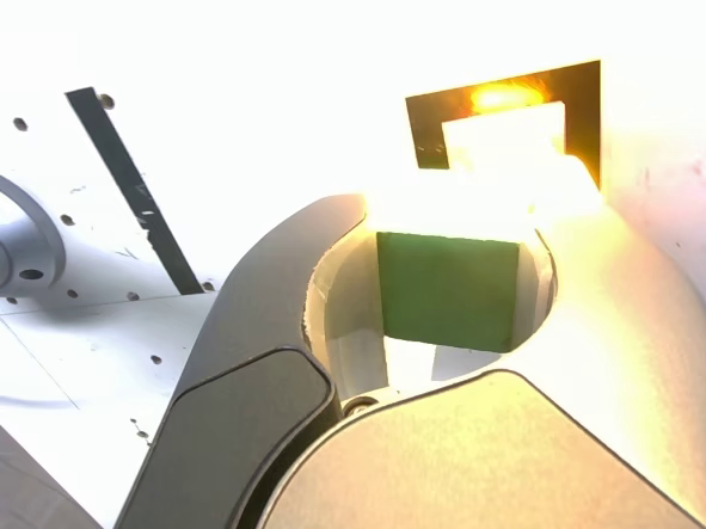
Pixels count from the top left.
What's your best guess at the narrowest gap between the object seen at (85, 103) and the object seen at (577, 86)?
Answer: 173 mm
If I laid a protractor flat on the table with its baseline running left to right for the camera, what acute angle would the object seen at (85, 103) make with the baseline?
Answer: 73°
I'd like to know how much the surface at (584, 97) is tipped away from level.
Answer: 0°
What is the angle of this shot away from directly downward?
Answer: 37°
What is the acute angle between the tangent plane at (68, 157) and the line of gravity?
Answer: 90°
